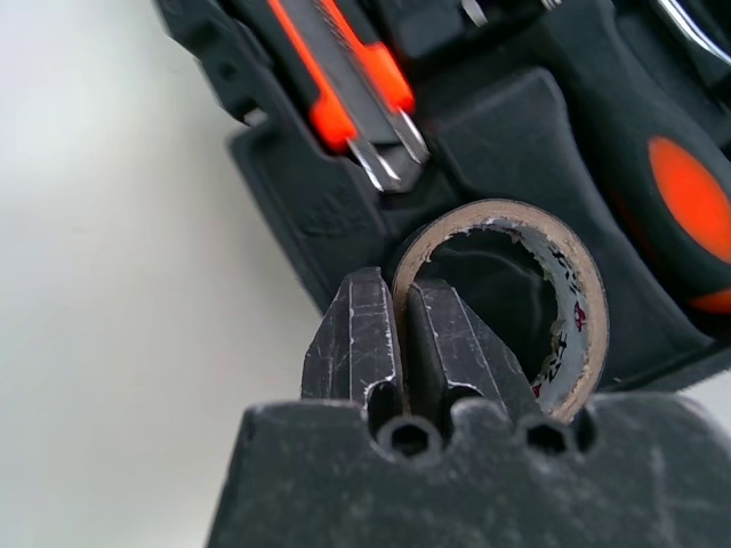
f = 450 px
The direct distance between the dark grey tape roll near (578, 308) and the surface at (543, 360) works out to 0.020 m.
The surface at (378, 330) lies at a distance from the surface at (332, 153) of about 0.072 m.
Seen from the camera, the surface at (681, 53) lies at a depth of 0.123 m.
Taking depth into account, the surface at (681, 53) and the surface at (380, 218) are 0.095 m apart.
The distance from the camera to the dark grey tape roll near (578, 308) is 0.102 m.
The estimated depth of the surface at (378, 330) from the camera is 0.072 m.
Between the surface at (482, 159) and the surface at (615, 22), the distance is 0.053 m.
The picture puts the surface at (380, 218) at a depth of 0.123 m.
